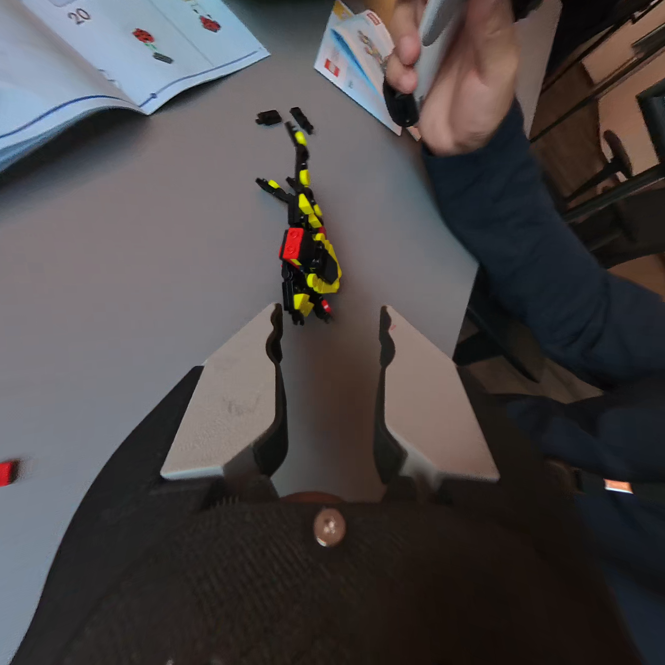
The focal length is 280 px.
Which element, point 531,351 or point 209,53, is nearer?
point 209,53

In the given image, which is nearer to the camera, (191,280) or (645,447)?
(191,280)

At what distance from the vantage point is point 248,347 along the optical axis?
0.329 feet

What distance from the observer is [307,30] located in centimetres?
26.1

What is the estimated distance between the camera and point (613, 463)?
0.205 m

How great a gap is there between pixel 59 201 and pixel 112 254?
32mm

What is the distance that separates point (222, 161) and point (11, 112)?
0.303 feet

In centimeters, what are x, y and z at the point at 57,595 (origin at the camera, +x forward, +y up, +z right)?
(4.5, -4.2, -4.4)

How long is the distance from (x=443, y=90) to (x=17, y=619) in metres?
0.381

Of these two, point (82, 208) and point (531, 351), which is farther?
point (531, 351)

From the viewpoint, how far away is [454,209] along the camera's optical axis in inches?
10.87

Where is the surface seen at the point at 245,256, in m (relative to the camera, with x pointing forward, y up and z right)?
(0.174, 0.047, -0.054)

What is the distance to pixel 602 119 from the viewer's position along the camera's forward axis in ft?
15.254

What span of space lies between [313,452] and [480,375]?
150.0 centimetres

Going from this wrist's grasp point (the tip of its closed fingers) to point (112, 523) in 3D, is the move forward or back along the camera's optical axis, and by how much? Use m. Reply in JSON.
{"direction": "back", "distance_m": 0.099}

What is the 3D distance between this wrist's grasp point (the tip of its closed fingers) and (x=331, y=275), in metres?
0.021

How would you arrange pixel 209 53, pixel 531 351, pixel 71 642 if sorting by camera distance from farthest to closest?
pixel 531 351 → pixel 209 53 → pixel 71 642

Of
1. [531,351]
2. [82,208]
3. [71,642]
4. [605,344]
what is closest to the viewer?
[71,642]

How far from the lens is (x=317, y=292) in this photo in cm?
16.5

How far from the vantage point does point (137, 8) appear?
0.175 meters

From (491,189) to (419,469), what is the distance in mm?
277

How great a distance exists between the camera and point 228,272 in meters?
0.166

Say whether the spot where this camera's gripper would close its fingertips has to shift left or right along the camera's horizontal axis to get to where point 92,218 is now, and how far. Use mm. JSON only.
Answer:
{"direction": "left", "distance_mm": 118}

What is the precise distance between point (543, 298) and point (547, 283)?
18 mm

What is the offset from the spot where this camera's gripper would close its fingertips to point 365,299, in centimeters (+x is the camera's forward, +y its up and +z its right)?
(6.3, 1.1, 2.6)

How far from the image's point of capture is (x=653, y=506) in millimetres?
180

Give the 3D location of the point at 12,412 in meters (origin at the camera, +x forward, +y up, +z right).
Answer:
(0.108, -0.031, -0.123)
